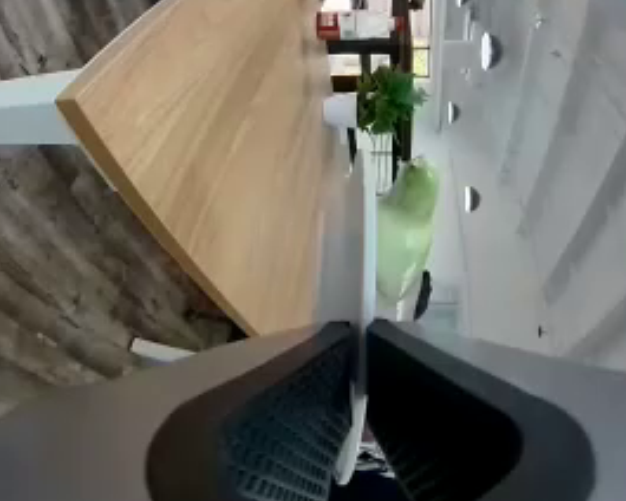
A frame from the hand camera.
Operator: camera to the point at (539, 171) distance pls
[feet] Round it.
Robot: 17
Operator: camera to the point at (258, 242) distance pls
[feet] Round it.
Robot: 2
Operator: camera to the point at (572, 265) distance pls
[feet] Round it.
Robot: 15
